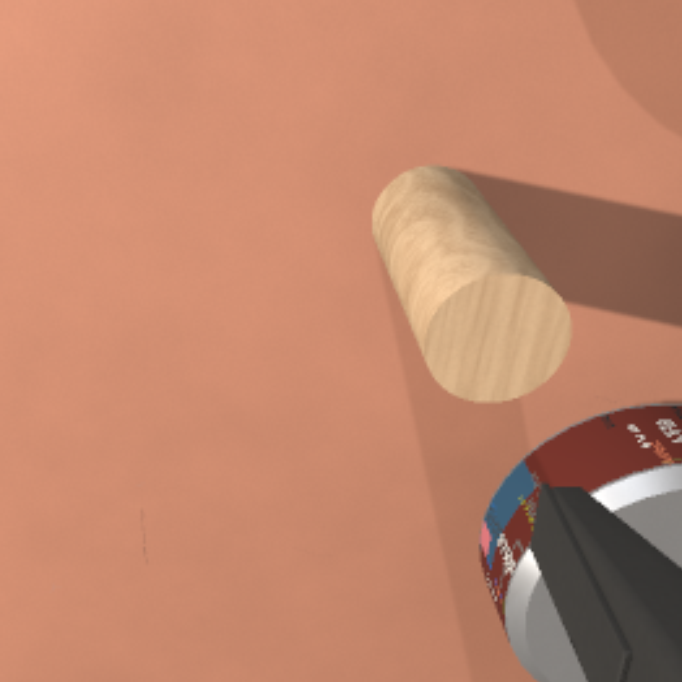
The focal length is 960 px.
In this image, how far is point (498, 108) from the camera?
0.230 m

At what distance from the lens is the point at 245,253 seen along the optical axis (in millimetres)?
239

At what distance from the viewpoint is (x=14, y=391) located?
9.79 inches

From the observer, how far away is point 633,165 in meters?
0.241

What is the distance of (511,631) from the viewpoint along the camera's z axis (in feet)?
0.870

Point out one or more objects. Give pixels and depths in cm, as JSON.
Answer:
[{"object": "cylinder", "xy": [469, 287], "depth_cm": 17.9}]
